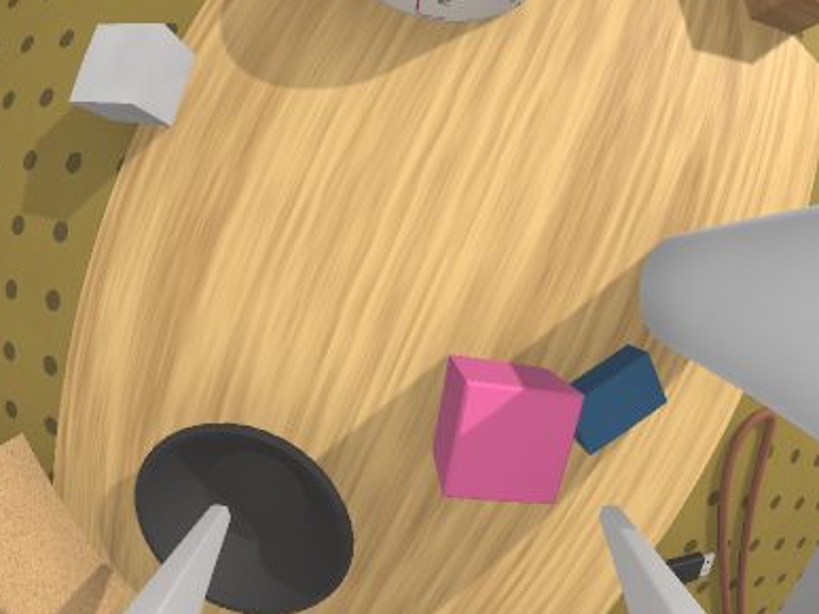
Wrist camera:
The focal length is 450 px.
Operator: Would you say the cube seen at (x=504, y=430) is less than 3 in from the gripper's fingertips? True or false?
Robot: true
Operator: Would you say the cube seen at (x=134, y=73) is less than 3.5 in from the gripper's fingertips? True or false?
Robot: false
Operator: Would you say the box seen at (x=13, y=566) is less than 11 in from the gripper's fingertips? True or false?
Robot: true
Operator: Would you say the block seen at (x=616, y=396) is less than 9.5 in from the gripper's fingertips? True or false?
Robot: true
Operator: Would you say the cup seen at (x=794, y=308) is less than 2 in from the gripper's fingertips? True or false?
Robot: false
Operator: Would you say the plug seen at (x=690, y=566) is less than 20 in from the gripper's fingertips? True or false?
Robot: true
